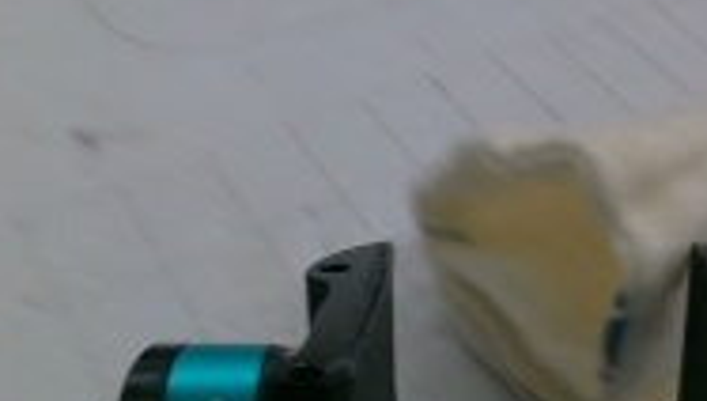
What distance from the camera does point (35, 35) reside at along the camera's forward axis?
0.700 ft

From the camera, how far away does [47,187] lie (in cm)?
17.9

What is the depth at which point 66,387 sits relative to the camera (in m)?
0.15

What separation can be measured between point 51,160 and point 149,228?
0.096ft

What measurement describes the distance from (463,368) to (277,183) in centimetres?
5.9

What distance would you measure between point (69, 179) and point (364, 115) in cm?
6.6

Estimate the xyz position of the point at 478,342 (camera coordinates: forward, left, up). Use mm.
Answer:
(148, -23, -26)

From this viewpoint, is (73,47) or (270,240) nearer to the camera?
(270,240)

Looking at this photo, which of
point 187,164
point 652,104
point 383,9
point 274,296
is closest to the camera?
point 274,296

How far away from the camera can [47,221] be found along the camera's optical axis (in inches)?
6.81

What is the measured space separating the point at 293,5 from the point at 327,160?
0.06 metres

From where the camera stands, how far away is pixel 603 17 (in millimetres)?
232

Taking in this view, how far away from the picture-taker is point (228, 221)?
6.87 inches

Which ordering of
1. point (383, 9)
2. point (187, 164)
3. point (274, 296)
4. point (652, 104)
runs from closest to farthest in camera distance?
point (274, 296)
point (187, 164)
point (652, 104)
point (383, 9)

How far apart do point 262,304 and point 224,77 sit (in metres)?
0.07

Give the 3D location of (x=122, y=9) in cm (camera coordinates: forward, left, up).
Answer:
(22.2, 5.7, 4.8)

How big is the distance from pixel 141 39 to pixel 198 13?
0.057ft

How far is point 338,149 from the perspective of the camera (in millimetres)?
191

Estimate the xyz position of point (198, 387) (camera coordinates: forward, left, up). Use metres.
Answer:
(0.081, 0.015, -0.018)

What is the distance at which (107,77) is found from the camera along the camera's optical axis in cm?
20.4

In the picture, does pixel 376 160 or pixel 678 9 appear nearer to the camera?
pixel 376 160

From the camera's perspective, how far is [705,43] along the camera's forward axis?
22.7cm

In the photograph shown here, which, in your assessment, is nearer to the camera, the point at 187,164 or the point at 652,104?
the point at 187,164
